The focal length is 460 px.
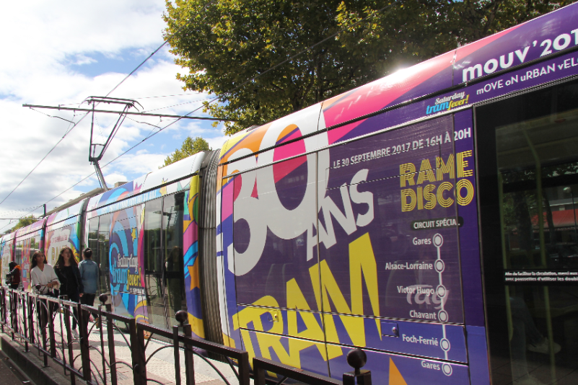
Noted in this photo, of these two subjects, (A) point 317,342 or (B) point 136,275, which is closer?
(A) point 317,342

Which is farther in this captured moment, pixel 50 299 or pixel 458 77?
pixel 50 299

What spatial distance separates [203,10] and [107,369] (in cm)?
1004

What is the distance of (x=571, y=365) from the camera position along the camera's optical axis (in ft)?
8.60

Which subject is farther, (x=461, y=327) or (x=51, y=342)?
(x=51, y=342)

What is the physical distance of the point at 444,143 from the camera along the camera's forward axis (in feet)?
10.7

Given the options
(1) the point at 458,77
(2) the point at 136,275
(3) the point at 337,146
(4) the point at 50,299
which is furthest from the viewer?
(2) the point at 136,275

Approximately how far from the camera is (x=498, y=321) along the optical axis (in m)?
2.90

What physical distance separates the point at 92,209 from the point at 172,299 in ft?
17.5

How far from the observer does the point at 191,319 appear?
20.7 ft

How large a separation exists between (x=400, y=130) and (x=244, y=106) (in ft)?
34.1

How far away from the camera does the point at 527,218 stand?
2.89m

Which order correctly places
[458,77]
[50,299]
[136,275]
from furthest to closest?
[136,275], [50,299], [458,77]

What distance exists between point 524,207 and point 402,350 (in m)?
1.33

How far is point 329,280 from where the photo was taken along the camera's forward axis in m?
4.02

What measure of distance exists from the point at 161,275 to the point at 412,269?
489 centimetres

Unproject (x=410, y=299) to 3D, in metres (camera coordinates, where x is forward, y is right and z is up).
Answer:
(3.37, 0.87, -0.77)

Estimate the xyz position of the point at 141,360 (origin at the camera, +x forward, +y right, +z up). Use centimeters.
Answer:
(360, -117, -133)

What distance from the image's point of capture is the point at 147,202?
313 inches

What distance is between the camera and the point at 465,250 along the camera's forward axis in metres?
3.09

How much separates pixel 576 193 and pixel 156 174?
6466 mm

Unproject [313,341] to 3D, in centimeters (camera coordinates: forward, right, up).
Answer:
(420, 22, -136)

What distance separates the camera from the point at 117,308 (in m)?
9.10
